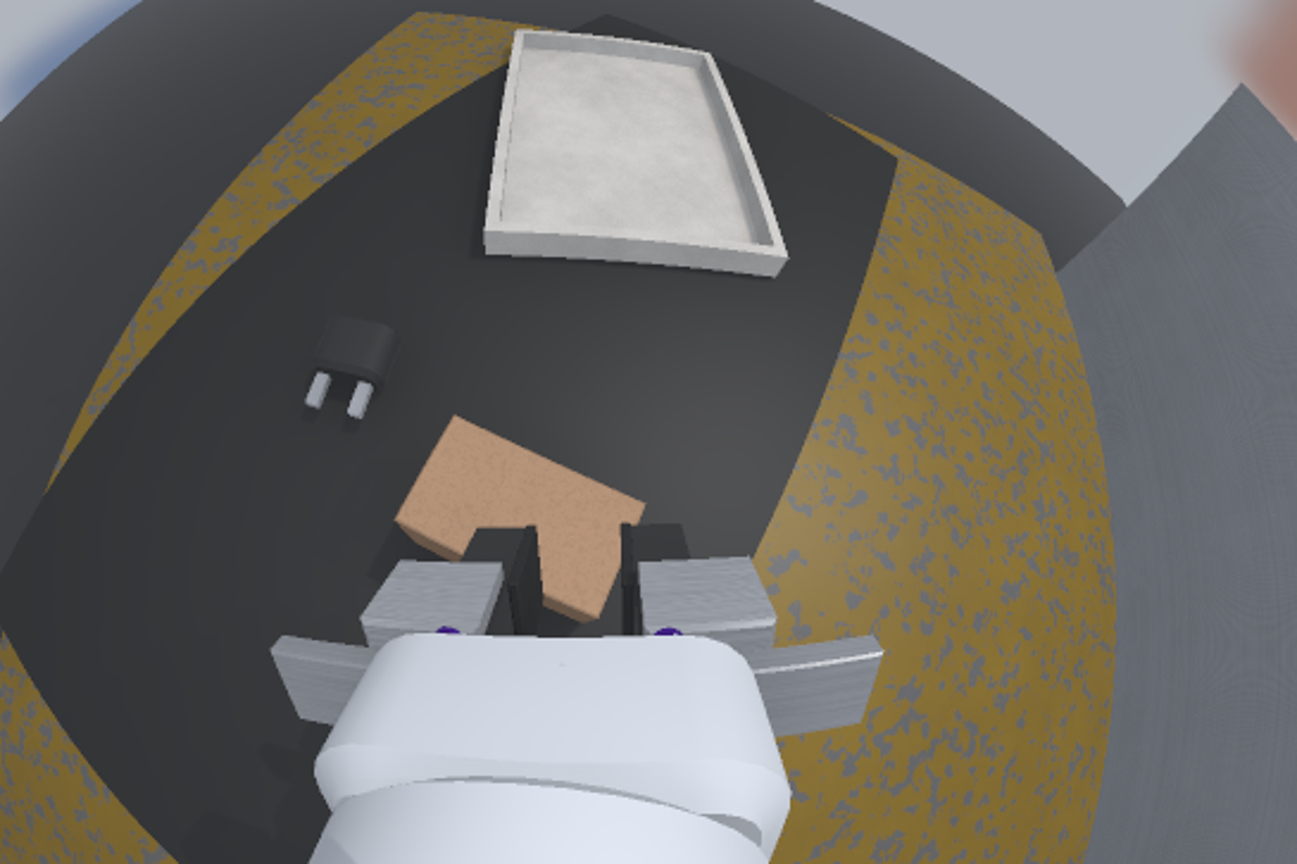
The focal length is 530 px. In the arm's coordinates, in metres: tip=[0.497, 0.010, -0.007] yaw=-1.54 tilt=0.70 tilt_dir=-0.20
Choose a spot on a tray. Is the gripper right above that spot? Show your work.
Tray: at (624, 160)
Where the gripper would land if it went straight down: (565, 581)
Gap right in the picture ≈ 0.037 m
Gap up in the picture ≈ 0.264 m
Picture right, in the arm's axes = (cos(yaw), sin(yaw)) = (cos(-1.54), sin(-1.54)) = (0.031, -1.000)
Picture up, in the arm's axes = (-sin(yaw), cos(yaw)) = (1.000, 0.031)
Move = gap right × picture right + gap up × picture up = 0.037 × (0.031, -1.000) + 0.264 × (1.000, 0.031) = (0.265, -0.029) m
Target = tip + move = (0.497, 0.010) + (0.265, -0.029) = (0.762, -0.019) m
Distance to move = √(0.265² + (-0.029)²) = 0.267 m
Lined up (within 0.02 m)? 0.267 ≥ 0.02, so no
